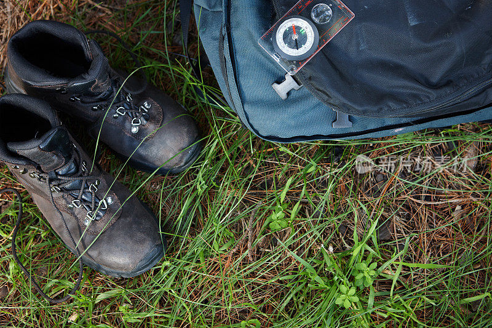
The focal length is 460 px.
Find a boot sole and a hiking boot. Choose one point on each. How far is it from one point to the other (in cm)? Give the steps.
Boot sole: at (123, 158), depth ≈ 63.7 cm
Hiking boot: at (102, 96), depth ≈ 60.0 cm
Gap across the image ≈ 8.3 cm
Depth gap = 63.7 - 60.0 = 3.7 cm
Distance = sqrt(gap across the image^2 + depth gap^2) = sqrt(8.3^2 + 3.7^2) = 9.1 cm
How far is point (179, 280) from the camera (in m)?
0.61
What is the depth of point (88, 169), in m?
0.60
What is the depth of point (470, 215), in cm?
63.3
